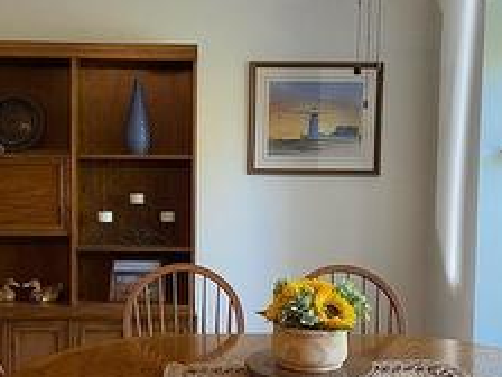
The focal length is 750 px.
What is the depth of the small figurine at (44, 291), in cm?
372.0
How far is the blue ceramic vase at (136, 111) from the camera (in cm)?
368.6
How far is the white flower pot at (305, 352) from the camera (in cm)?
216.8
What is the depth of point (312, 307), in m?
2.170
